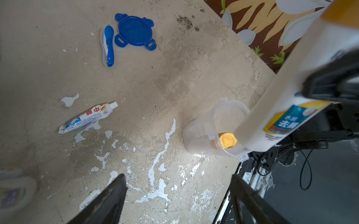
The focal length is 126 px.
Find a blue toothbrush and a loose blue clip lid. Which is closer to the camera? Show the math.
Blue toothbrush: at (108, 45), depth ≈ 29.5 cm
Loose blue clip lid: at (134, 30), depth ≈ 33.8 cm
Depths: 29.5 < 33.8
Closer: blue toothbrush
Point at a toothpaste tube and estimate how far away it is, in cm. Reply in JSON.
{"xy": [90, 117], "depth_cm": 23.9}
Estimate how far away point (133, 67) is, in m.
0.312
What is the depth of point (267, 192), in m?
0.323
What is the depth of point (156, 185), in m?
0.254
